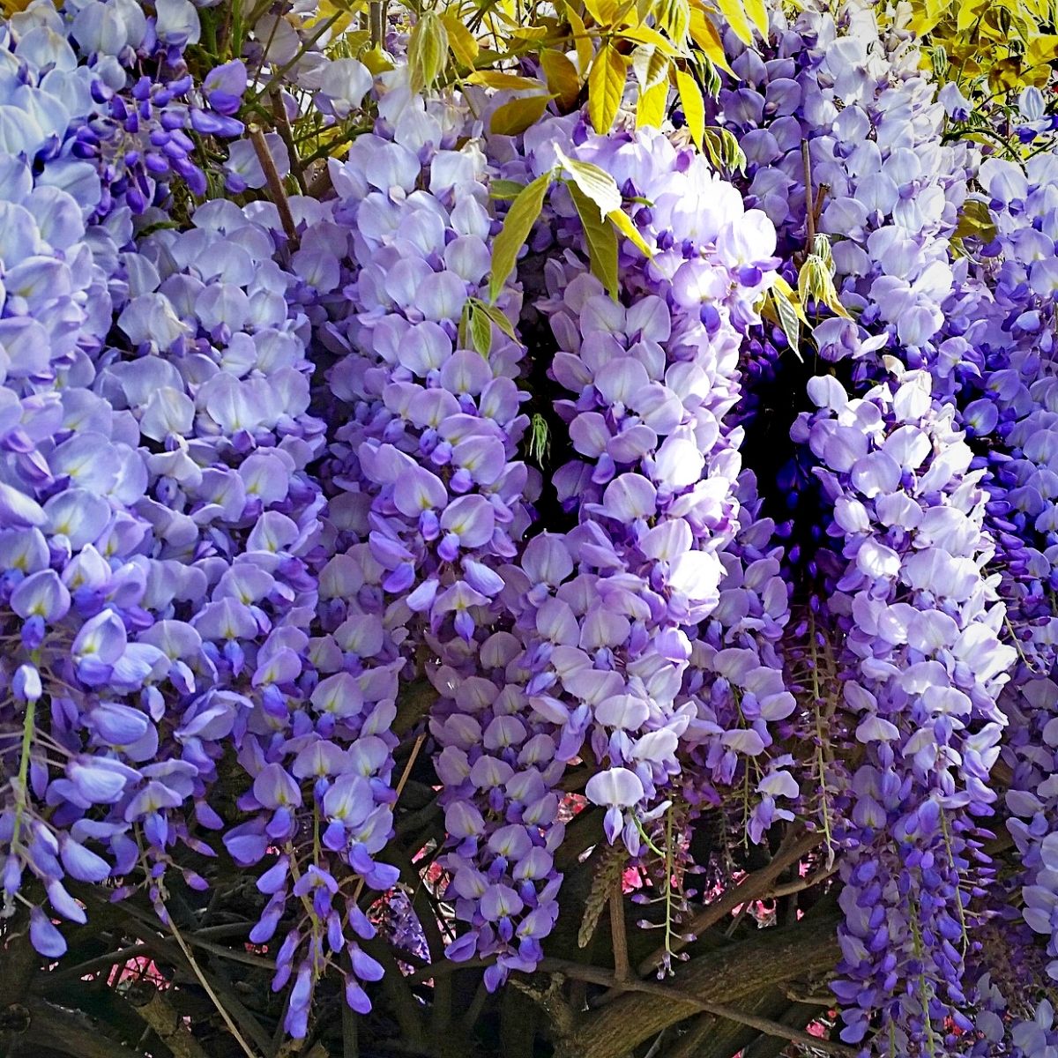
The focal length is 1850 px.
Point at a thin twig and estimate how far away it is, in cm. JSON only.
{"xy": [739, 894], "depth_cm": 86.3}
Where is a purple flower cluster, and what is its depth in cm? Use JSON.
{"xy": [651, 495], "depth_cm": 64.0}
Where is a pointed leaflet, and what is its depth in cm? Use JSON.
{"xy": [517, 232], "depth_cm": 63.7}
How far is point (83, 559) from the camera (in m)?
0.575
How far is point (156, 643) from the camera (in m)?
0.601
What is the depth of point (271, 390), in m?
0.645
